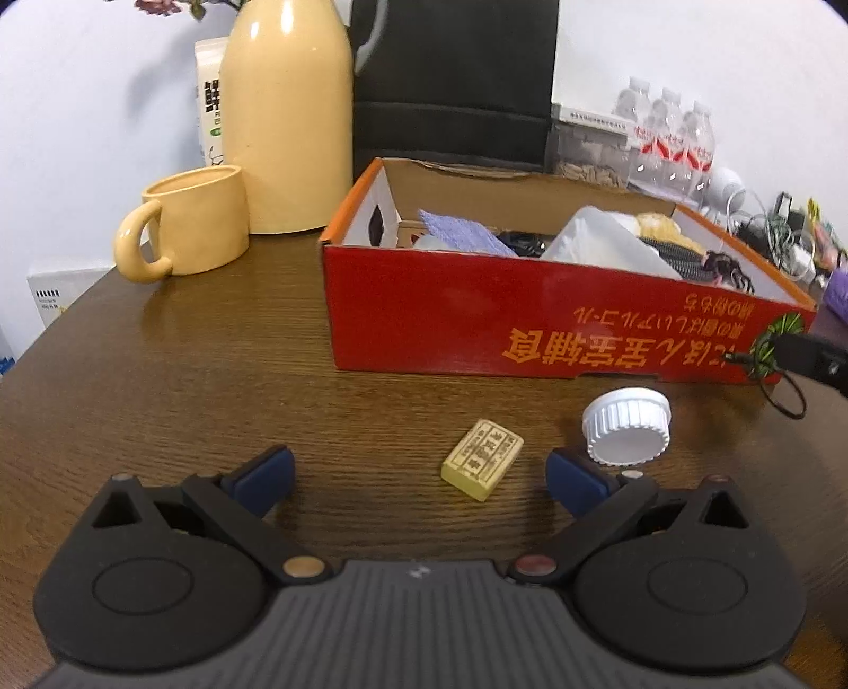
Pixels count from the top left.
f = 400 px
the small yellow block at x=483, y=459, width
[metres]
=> 0.022 metres
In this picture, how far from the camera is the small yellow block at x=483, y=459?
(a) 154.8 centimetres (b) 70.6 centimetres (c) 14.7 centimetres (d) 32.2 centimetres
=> (c)
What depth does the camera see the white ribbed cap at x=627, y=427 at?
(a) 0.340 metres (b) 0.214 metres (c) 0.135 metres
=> (c)
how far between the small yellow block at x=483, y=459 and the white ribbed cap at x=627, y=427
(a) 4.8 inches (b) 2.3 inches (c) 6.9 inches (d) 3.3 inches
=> (b)
